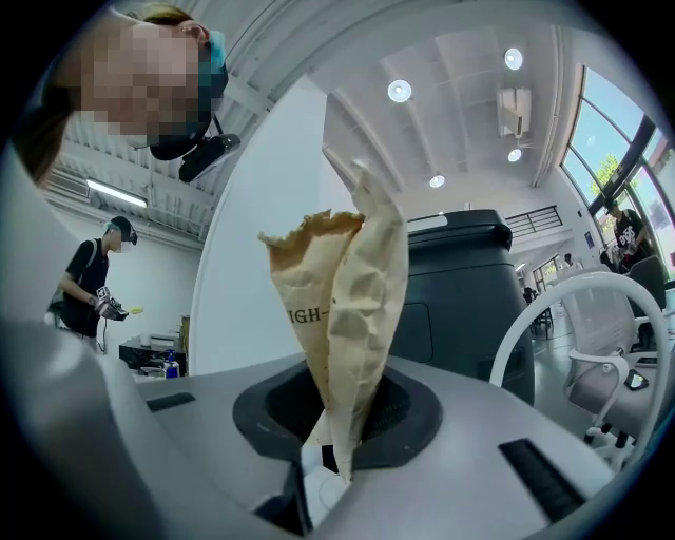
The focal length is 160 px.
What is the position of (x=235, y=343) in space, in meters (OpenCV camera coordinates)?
(-0.164, 0.116, 0.216)

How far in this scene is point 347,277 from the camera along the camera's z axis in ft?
0.205

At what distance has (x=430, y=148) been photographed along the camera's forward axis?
3829 mm

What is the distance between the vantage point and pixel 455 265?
304 millimetres

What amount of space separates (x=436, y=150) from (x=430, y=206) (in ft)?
6.165

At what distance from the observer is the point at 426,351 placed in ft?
0.906

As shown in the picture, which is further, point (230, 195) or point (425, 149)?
point (425, 149)

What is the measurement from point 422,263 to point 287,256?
0.339 meters

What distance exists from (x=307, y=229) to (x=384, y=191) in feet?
0.123

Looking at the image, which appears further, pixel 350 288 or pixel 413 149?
pixel 413 149

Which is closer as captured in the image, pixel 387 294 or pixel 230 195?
pixel 387 294

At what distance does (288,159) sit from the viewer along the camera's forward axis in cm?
39.9

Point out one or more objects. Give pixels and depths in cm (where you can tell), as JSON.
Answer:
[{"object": "tan paper packet", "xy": [343, 307], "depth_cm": 6.1}, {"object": "white chair", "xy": [591, 339]}]

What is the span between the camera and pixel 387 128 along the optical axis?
3.570 m

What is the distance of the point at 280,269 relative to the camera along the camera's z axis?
7.1cm

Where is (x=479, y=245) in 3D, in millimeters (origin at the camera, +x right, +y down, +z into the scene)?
(323, -59, 293)

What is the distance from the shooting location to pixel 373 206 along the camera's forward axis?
63mm
